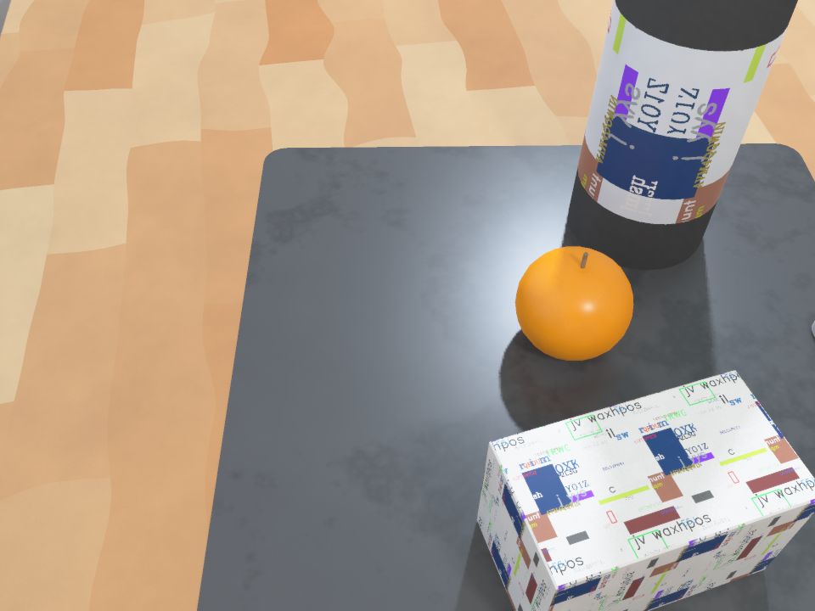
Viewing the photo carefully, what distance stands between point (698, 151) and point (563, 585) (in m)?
0.252

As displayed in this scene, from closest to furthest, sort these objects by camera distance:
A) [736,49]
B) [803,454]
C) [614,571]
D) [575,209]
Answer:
[614,571] < [736,49] < [803,454] < [575,209]

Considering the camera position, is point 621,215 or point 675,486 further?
point 621,215

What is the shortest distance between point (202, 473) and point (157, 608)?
0.069 metres

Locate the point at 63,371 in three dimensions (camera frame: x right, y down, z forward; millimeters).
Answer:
(-195, 37, 453)

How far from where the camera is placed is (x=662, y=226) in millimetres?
475

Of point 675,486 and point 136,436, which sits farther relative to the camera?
point 136,436

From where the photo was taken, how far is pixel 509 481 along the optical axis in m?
0.325

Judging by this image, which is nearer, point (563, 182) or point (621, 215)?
point (621, 215)

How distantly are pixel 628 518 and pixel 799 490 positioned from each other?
0.072 meters

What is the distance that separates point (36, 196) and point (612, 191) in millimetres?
382

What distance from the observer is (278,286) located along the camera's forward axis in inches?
19.45

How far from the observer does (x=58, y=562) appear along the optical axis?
381 mm

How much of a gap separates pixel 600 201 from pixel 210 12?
41.1 centimetres

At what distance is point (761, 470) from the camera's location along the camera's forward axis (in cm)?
32.9

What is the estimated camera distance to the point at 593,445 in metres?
0.336

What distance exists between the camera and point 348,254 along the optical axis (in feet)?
1.680

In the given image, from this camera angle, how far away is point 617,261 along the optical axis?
19.86 inches

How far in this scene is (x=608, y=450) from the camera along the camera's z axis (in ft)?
1.097

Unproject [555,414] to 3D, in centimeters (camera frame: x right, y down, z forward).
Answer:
(8.0, 5.9, 43.5)

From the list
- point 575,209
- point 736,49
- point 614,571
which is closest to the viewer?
point 614,571

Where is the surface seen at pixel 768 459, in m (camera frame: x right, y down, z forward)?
(0.150, 0.064, 0.332)

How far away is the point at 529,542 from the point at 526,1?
54.5 centimetres
